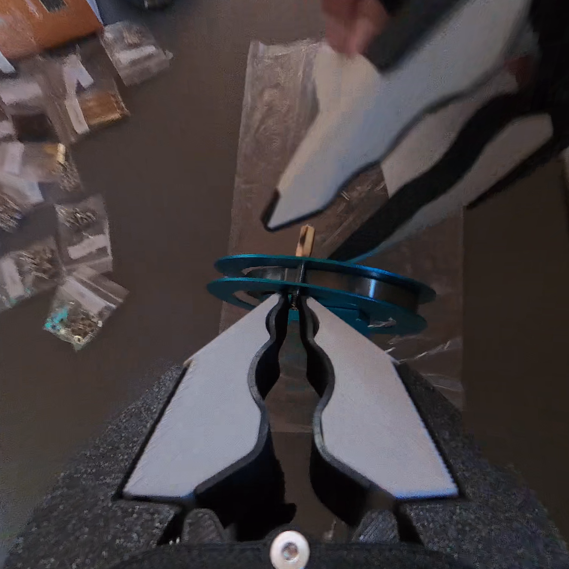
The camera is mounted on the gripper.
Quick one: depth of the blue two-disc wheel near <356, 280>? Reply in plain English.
Maybe 14.0 centimeters.

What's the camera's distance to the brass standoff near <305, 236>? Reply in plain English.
Its depth is about 15.2 centimeters.

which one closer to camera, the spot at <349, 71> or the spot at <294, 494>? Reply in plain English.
The spot at <349, 71> is the nearer one.

